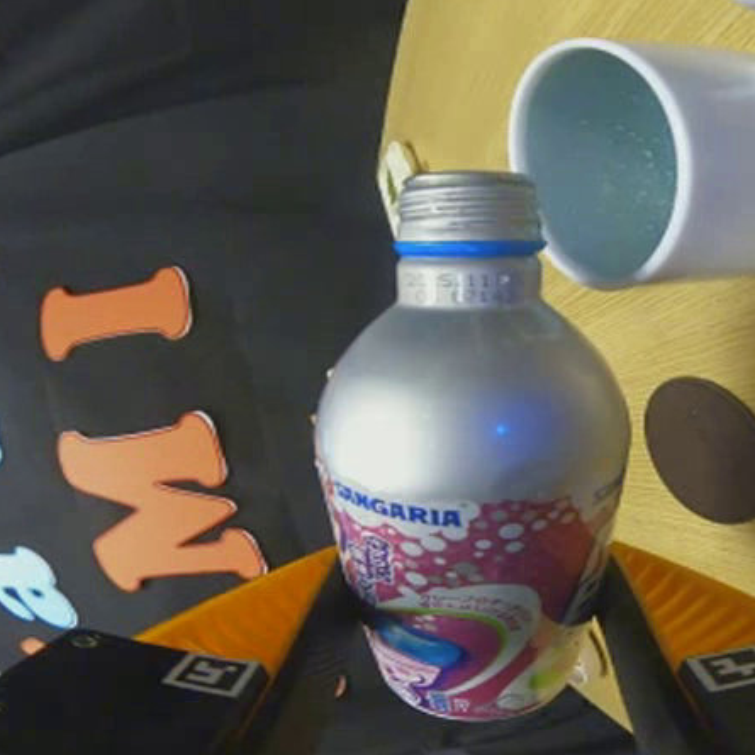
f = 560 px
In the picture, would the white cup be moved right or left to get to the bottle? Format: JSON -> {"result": "left"}
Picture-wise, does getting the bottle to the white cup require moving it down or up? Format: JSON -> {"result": "up"}
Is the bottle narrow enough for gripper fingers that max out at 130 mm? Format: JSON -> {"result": true}
